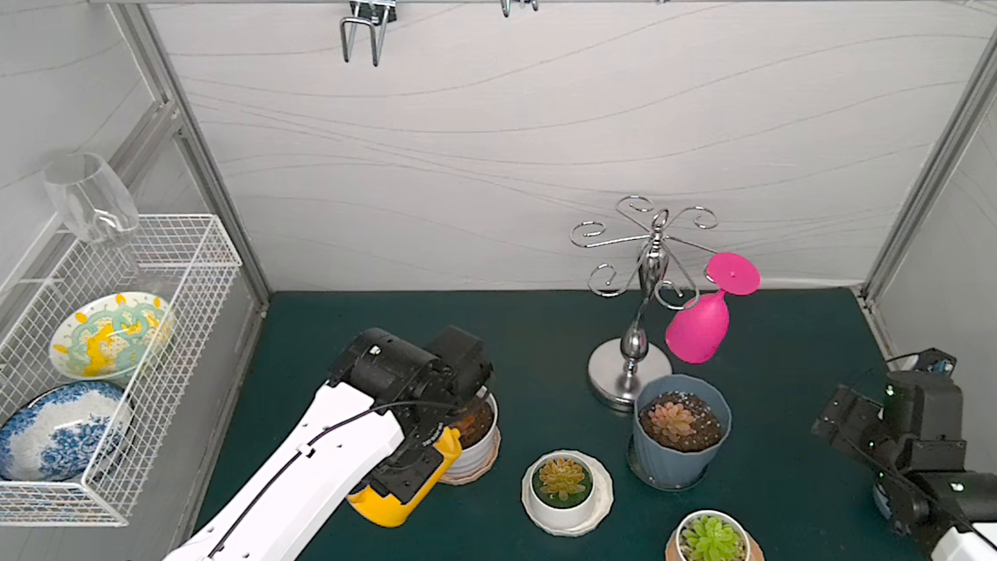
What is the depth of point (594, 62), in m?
0.926
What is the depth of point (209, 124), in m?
1.001
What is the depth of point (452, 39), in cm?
88.8
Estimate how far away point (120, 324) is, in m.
0.726
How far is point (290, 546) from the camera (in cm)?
45.0
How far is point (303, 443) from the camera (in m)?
0.469
